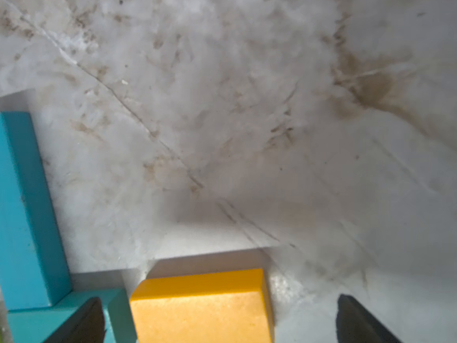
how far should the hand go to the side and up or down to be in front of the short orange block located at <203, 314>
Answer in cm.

left by 0.8 cm, down by 1.5 cm

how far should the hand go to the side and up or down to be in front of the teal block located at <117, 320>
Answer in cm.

left by 5.0 cm, down by 3.2 cm

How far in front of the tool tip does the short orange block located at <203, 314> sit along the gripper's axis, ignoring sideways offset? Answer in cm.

0.9 cm

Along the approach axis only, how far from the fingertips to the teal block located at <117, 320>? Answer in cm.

1.8 cm

